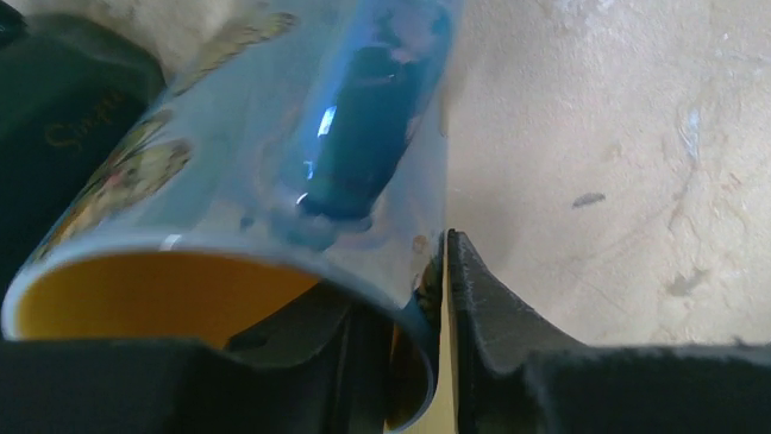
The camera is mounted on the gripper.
Query: distance left right from fingers to the glossy blue mug at (234, 138) (m)?
Result: left 0.032
Query: The dark green mug at (20, 138) left of the gripper?
Result: Yes.
Query: How far left/right must the TCP travel to sit in line with the handle at (378, 79) (m)?
Result: left 0.003
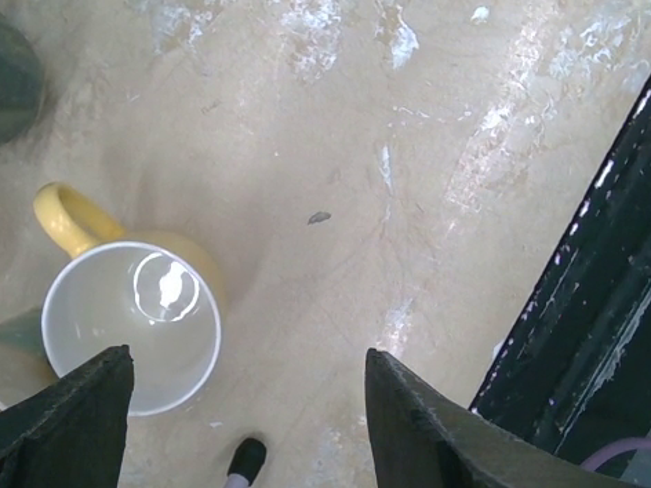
Query: distance left right from fingers to the yellow mug at (128, 327) (m)?
Result: left 0.084
